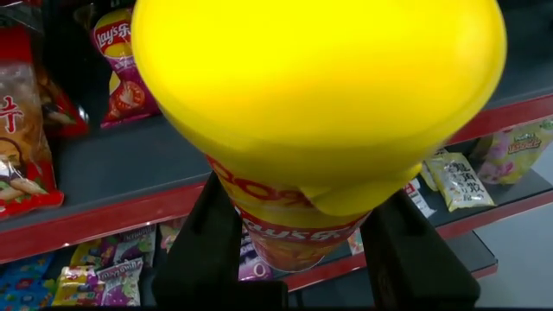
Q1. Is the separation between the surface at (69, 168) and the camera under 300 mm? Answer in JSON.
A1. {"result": false}

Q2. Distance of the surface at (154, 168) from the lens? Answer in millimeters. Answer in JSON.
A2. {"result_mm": 384}

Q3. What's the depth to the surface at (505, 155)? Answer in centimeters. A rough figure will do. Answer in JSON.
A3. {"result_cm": 77}

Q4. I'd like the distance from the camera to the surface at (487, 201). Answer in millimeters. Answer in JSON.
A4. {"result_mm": 778}

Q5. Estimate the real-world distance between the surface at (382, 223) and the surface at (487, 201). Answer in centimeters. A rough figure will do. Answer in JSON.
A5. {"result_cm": 90}

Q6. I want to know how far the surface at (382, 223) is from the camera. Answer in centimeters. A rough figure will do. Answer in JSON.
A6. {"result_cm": 8}

